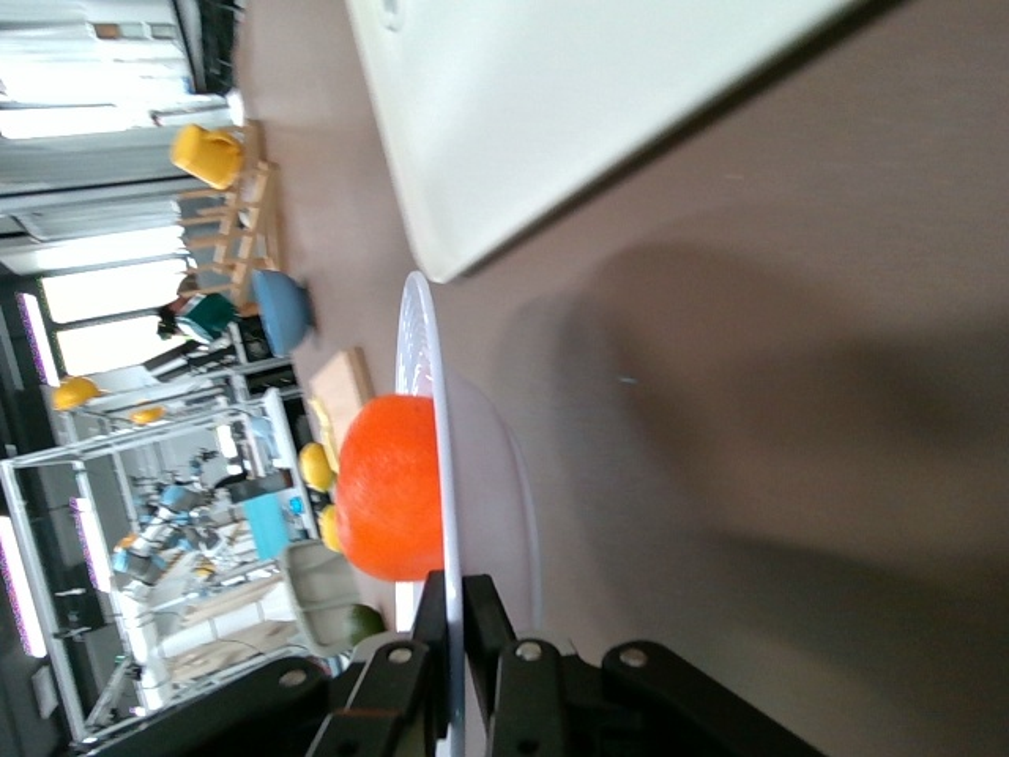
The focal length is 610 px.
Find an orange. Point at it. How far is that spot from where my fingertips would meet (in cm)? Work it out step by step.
Where the fingertips would meet: at (468, 603), depth ≈ 16.4 cm
Orange: at (387, 484), depth ≈ 20.6 cm
Forward = object depth - fingertip depth = 20.6 - 16.4 = 4.2 cm
Right of the fingertips ≈ -3.0 cm
Down from the fingertips ≈ -2.5 cm
Distance = √(forward² + right² + down²) = √(4.2² + (-3.0)² + (-2.5)²) = 5.7 cm
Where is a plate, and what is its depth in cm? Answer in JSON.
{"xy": [489, 519], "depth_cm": 17.3}
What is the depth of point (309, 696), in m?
0.107
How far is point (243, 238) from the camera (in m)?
0.970
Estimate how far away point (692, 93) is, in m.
0.180
